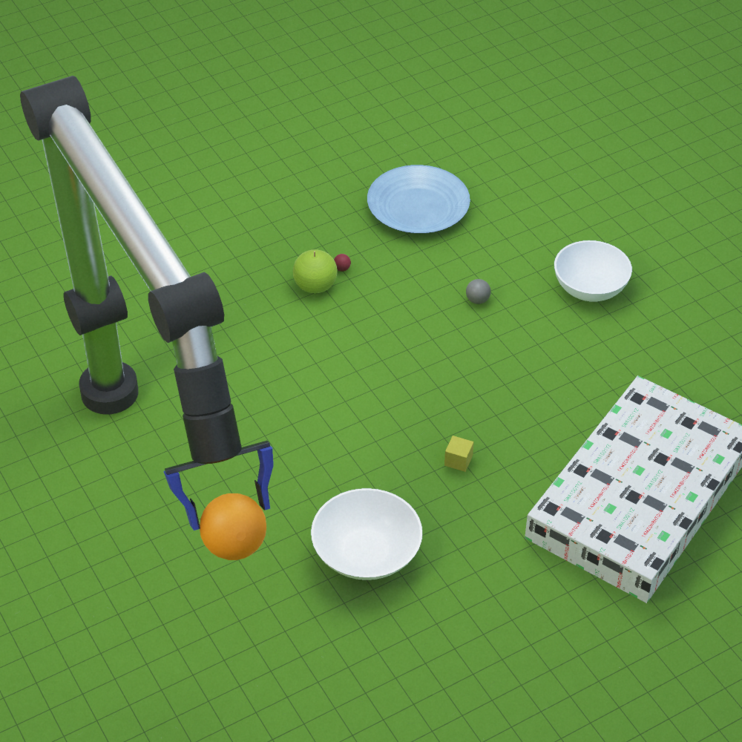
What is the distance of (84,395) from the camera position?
2.472 meters

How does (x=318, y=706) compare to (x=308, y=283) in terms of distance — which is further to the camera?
(x=308, y=283)

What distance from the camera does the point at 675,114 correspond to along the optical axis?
117.38 inches

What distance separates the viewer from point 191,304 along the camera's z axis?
197.4 cm

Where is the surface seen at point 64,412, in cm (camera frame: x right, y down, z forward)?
(-46.0, 6.2, 249.0)

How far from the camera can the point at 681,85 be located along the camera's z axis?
9.970 ft

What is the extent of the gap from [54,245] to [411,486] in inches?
30.33

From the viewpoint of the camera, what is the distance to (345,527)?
2.336 metres

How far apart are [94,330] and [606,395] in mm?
771

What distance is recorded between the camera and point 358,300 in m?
2.655

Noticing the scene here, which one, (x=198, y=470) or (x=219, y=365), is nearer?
(x=219, y=365)

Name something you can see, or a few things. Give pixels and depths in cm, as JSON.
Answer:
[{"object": "plate", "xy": [418, 199], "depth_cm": 281.6}, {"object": "cube", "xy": [458, 453], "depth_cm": 239.6}]

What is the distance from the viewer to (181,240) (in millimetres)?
2749

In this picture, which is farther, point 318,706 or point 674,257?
point 674,257

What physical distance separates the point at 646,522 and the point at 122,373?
0.798m

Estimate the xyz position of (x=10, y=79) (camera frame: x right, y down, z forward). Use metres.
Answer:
(-0.661, -0.534, 3.042)

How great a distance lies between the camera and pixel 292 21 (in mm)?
3167

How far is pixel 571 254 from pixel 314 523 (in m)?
0.688
